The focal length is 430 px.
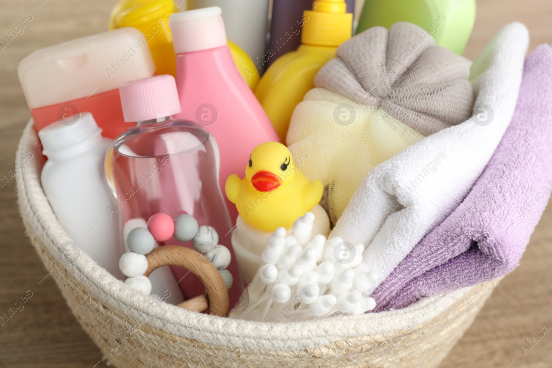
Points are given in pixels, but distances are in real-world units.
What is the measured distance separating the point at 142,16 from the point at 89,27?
53 cm

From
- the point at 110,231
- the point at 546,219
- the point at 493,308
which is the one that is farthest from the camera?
the point at 546,219

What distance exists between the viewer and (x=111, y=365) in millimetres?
456

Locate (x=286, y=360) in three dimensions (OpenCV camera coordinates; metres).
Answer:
(0.01, 0.11, 0.26)

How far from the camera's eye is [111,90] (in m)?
0.39

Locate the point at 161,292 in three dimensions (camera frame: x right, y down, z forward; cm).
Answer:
(-10, 9, 36)

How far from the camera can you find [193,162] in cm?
37

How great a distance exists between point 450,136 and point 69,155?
293mm

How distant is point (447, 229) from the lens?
277 millimetres

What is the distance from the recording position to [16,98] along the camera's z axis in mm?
801

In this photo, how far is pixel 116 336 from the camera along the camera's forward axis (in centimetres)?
31

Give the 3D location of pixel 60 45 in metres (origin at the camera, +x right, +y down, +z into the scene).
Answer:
(-0.19, -0.12, 0.39)

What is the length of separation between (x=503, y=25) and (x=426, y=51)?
0.66 m

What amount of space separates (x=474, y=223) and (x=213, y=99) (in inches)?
9.4

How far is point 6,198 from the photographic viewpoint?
2.14ft

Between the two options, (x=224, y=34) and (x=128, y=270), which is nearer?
(x=128, y=270)

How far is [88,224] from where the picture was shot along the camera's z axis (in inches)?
14.0

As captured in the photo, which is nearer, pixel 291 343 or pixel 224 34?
pixel 291 343

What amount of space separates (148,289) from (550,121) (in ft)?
1.14

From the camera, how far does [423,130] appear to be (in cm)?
35

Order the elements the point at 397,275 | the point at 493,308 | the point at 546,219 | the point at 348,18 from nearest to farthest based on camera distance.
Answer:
the point at 397,275 → the point at 348,18 → the point at 493,308 → the point at 546,219

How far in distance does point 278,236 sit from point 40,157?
0.27m

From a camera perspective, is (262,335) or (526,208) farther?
(526,208)
